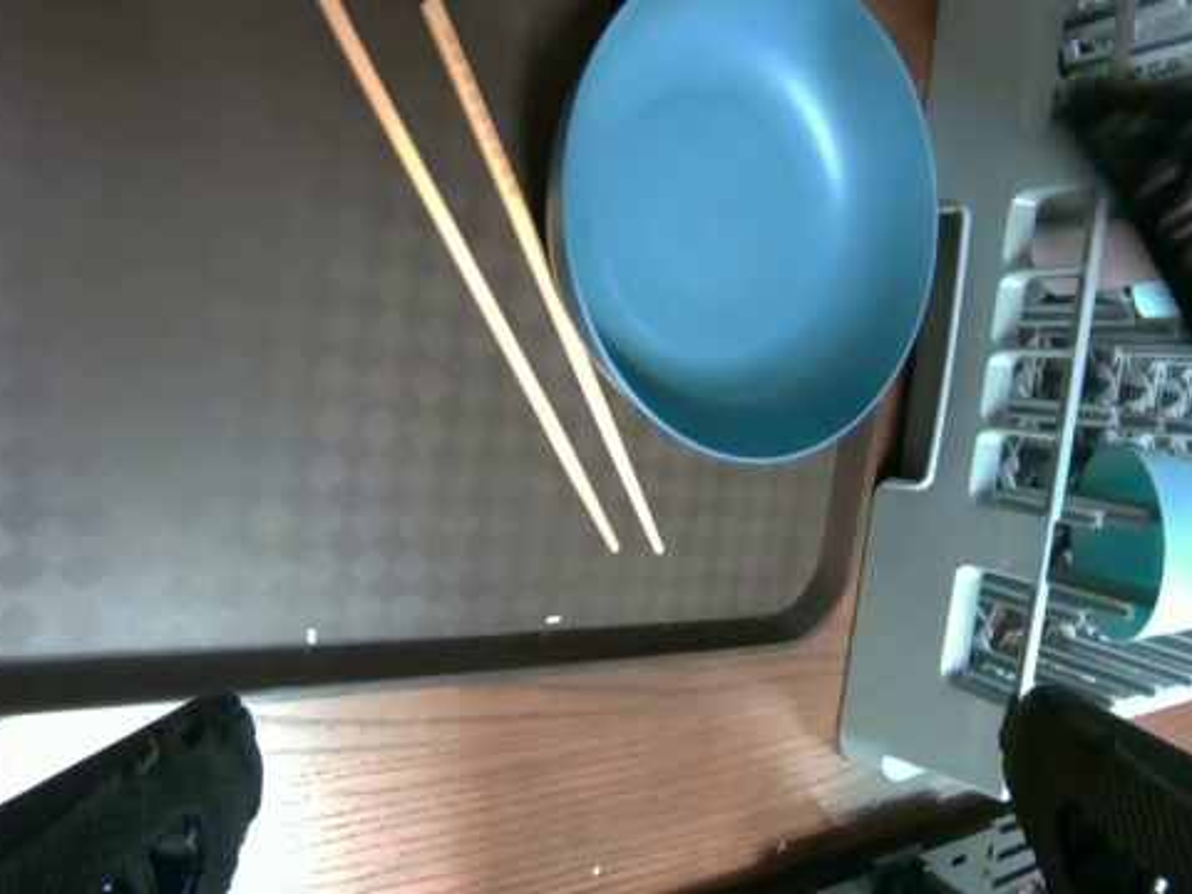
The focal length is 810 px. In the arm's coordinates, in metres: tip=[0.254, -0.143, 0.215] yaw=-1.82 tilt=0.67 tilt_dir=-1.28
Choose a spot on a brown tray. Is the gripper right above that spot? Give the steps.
Brown tray: at (189, 455)
Where the gripper would land: (257, 470)
Error right in the picture ≈ -0.020 m
Error up in the picture ≈ 0.007 m
Picture right, in the arm's axes = (cos(yaw), sin(yaw)) = (cos(-1.82), sin(-1.82)) = (-0.247, -0.969)
Picture up, in the arm's axes = (-sin(yaw), cos(yaw)) = (0.969, -0.247)
Move = error right * picture right + error up * picture up = -0.020 * (-0.247, -0.969) + 0.007 * (0.969, -0.247) = (0.012, 0.018) m
Goal = tip + move = (0.254, -0.143) + (0.012, 0.018) = (0.266, -0.125) m
Length of the move = sqrt(0.012^2 + 0.018^2) = 0.022 m
Lined up (within 0.02 m)? 0.022 >= 0.02, so no
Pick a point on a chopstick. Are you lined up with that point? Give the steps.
Chopstick: at (401, 135)
Where the gripper would land: (257, 470)
Error right in the picture ≈ 0.052 m
Error up in the picture ≈ 0.119 m
Picture right, in the arm's axes = (cos(yaw), sin(yaw)) = (cos(-1.82), sin(-1.82)) = (-0.247, -0.969)
Picture up, in the arm's axes = (-sin(yaw), cos(yaw)) = (0.969, -0.247)
Move = error right * picture right + error up * picture up = 0.052 * (-0.247, -0.969) + 0.119 * (0.969, -0.247) = (0.102, -0.080) m
Goal = tip + move = (0.254, -0.143) + (0.102, -0.080) = (0.356, -0.223) m
Length of the move = sqrt(0.102^2 + (-0.080)^2) = 0.130 m
Lined up (within 0.02 m)? 0.130 >= 0.02, so no
